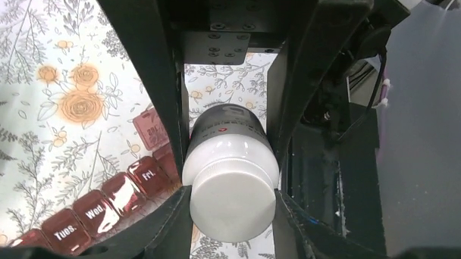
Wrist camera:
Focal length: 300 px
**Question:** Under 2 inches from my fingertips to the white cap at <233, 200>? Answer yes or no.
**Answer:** Yes.

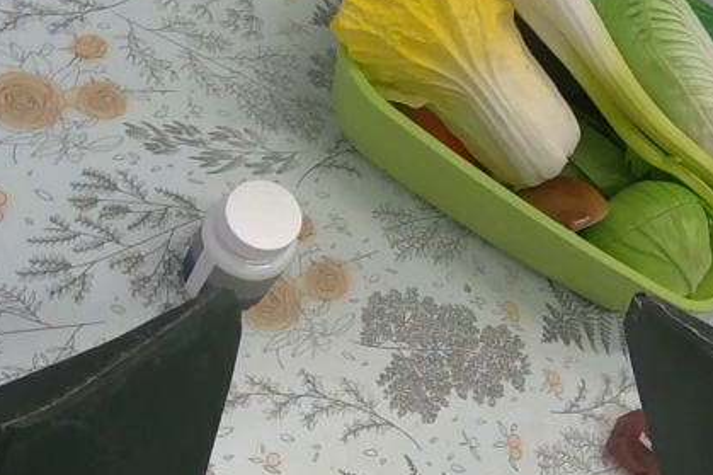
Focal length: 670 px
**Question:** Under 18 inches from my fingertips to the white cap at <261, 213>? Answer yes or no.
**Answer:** Yes.

